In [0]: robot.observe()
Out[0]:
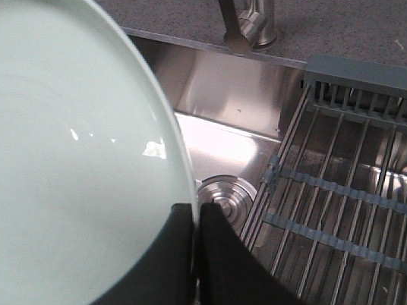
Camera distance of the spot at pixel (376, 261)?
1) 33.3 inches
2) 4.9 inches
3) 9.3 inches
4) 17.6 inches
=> 4) 17.6 inches
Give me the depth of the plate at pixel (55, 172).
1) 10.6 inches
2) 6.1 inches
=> 2) 6.1 inches
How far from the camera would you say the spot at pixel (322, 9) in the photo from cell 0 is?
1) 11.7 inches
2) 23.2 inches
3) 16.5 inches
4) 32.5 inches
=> 2) 23.2 inches
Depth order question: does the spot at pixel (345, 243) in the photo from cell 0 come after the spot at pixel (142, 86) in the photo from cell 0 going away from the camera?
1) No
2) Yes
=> 2) Yes
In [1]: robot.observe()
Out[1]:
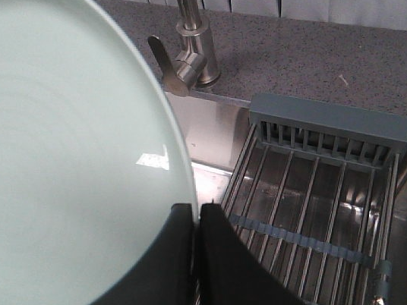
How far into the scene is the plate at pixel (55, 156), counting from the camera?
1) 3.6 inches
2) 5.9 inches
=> 2) 5.9 inches
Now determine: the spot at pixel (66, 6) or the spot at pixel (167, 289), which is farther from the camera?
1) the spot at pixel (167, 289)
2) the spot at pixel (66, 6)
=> 2) the spot at pixel (66, 6)
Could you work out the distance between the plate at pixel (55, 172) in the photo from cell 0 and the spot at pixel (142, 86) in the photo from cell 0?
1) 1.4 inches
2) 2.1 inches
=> 2) 2.1 inches
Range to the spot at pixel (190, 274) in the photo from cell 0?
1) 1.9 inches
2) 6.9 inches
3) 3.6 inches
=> 3) 3.6 inches
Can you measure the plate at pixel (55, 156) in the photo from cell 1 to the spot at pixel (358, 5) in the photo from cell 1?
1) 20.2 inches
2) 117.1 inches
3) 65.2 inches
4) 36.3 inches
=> 1) 20.2 inches
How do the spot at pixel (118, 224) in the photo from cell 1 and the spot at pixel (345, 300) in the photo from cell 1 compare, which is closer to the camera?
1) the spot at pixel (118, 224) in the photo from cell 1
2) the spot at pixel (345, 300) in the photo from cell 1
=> 1) the spot at pixel (118, 224) in the photo from cell 1
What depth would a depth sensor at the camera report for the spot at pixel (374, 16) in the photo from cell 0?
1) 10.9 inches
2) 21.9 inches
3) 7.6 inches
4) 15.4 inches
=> 2) 21.9 inches
